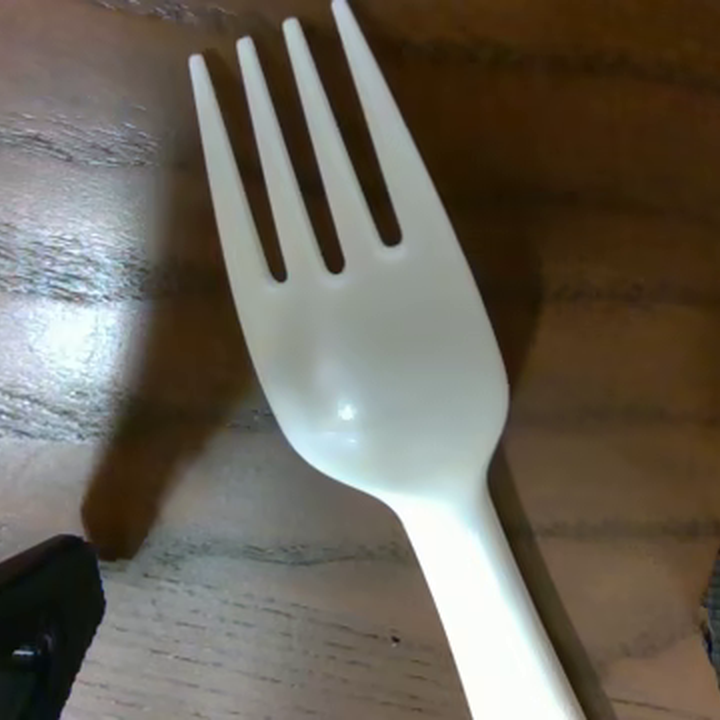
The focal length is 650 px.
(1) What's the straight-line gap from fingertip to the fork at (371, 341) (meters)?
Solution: approximately 0.045 meters
